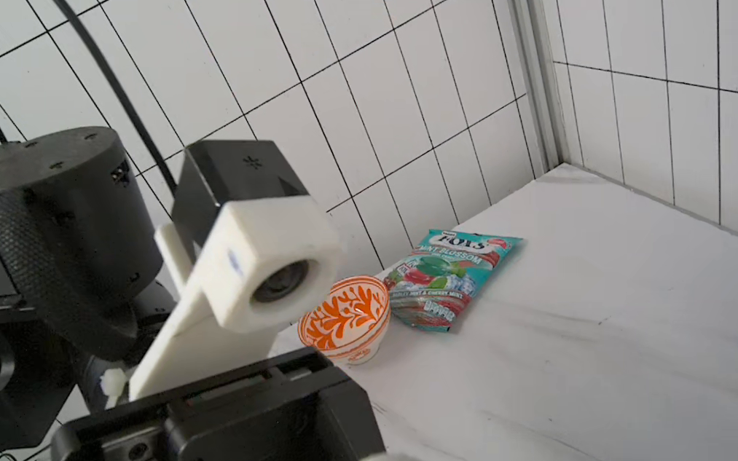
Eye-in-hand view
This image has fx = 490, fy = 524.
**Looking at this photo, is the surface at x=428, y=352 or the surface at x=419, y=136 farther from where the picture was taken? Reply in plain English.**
That's the surface at x=419, y=136.

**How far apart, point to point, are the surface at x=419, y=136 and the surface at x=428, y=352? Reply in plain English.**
I get 11.7in.

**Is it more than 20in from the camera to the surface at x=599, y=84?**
yes

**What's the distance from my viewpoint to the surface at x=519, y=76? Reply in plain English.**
Approximately 28.4in.

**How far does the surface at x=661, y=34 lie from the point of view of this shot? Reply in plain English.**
Close to 20.1in.

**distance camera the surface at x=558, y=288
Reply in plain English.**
Depth: 21.6in.

